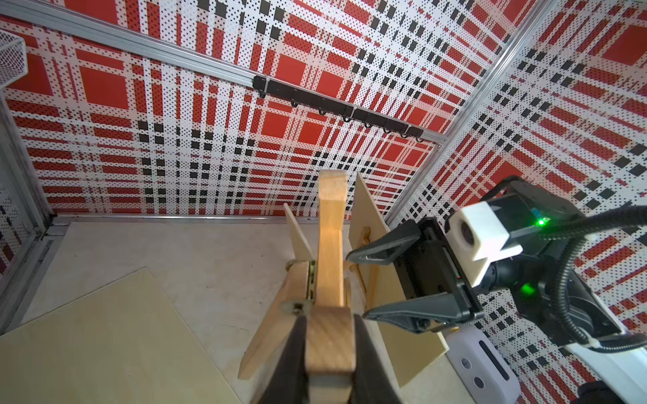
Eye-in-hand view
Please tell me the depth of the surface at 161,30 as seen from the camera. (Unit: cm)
43.6cm
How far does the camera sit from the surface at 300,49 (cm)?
54.4cm
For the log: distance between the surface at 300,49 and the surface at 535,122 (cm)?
72.4cm
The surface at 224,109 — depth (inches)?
22.8in
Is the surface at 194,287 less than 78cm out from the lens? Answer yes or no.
Yes
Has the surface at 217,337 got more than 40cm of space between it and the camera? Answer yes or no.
Yes
